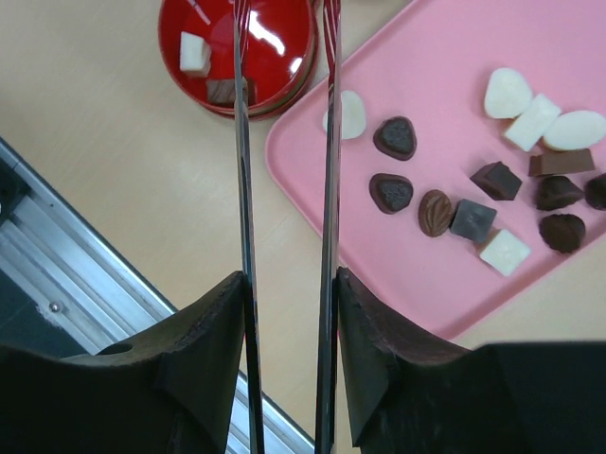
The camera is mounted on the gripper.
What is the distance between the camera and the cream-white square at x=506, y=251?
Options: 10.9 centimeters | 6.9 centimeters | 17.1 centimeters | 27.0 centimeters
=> 27.0 centimeters
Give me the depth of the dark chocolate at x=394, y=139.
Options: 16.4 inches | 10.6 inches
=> 10.6 inches
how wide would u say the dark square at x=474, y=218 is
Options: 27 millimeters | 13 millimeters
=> 27 millimeters
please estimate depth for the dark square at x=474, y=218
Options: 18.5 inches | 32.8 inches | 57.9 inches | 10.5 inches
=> 10.5 inches
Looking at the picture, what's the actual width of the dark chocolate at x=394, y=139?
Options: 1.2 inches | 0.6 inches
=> 1.2 inches
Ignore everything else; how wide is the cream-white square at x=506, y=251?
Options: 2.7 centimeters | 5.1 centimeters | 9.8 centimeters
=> 2.7 centimeters
